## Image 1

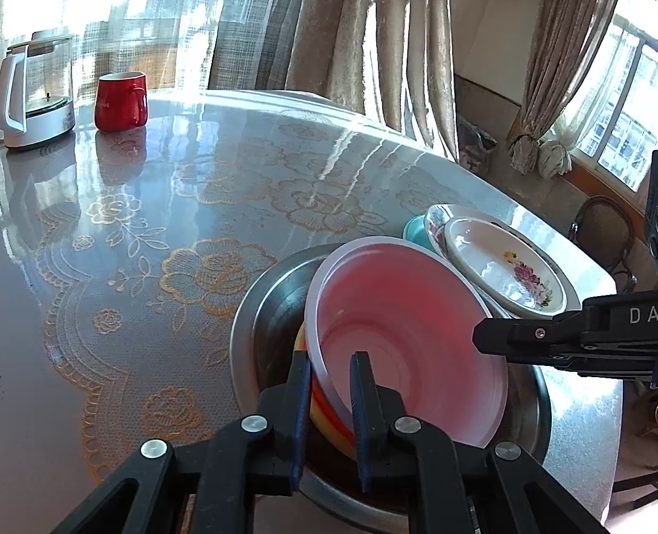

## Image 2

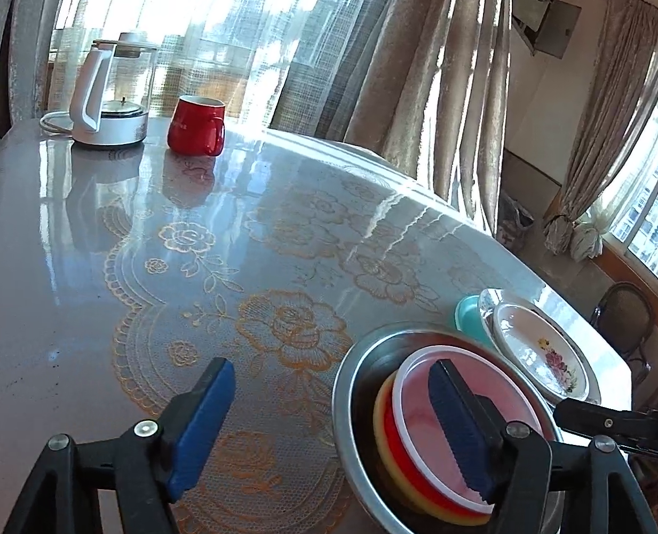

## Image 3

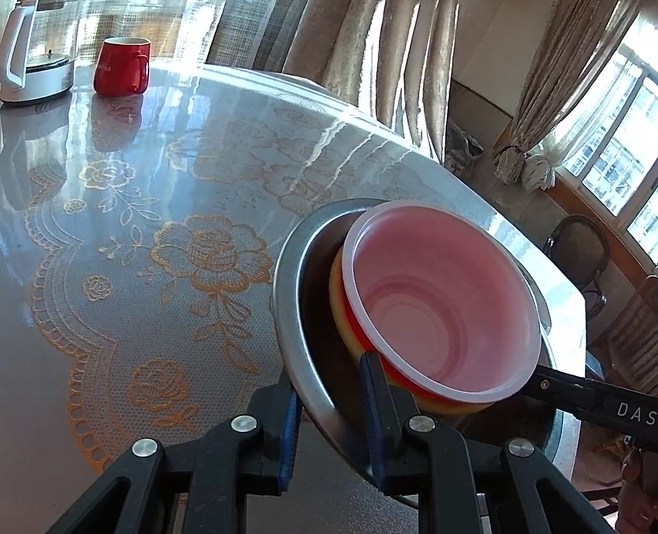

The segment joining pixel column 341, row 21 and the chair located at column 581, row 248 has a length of 1.96 metres.
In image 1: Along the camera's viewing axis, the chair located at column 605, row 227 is 1.54 metres out.
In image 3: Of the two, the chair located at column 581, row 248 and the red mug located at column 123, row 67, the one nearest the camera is the red mug.
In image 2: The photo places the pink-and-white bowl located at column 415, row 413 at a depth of 0.18 metres.
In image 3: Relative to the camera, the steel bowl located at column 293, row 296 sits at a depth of 0.12 metres.
